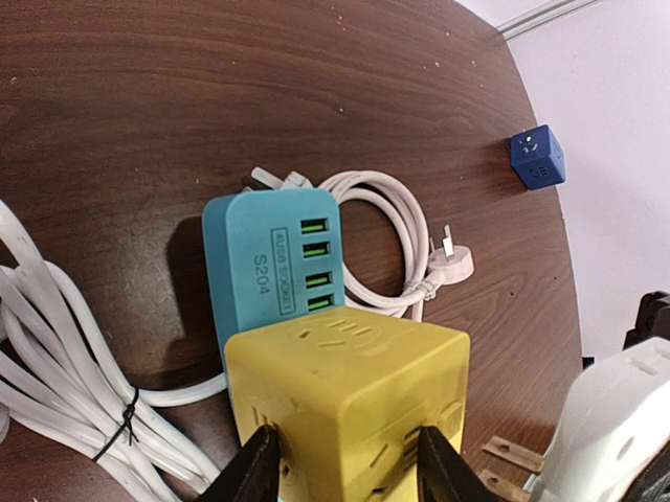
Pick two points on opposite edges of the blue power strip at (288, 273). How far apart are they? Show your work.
Actual span ~ 5.4 cm
Opposite edges: (209, 284), (341, 266)
Apparent span = sqrt((341 - 209)**2 + (284 - 266)**2) = 133 px
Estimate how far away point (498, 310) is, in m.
0.34
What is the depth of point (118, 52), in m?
0.14
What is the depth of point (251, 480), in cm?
6.6
